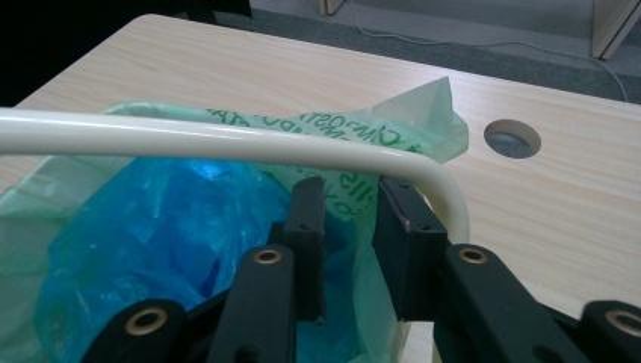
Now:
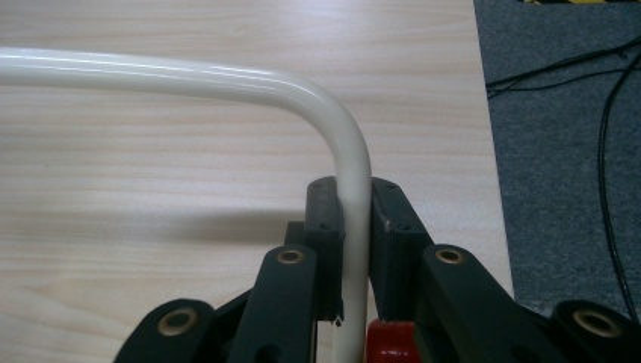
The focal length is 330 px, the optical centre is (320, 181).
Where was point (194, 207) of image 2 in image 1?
out of view
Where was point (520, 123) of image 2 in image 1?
out of view
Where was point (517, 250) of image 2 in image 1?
out of view
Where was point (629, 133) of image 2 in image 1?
out of view
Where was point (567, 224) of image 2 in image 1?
out of view
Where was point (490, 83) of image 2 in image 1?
out of view
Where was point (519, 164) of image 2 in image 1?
out of view
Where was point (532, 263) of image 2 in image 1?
out of view
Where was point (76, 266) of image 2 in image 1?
out of view
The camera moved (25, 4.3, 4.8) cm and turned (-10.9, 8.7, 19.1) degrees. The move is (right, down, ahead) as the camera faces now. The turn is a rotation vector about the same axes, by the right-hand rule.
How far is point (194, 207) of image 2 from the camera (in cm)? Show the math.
In image 1: out of view, so can't triangulate
Depth ~ 17.0 cm
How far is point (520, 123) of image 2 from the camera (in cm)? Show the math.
In image 1: out of view, so can't triangulate
Depth ~ 90.2 cm
